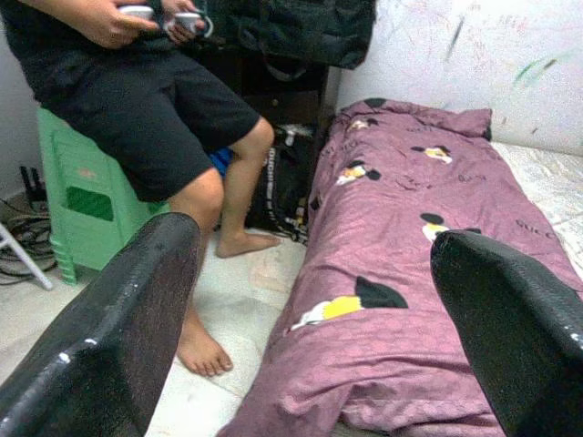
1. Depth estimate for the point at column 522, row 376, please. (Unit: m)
0.07 m
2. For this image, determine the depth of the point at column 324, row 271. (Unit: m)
0.66 m
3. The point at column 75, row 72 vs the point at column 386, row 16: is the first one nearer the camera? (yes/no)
yes
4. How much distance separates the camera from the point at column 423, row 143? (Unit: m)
1.21 m
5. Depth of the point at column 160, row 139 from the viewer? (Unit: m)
0.76 m
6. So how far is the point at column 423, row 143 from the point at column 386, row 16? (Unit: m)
0.51 m
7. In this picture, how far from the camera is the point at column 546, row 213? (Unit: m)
0.97 m
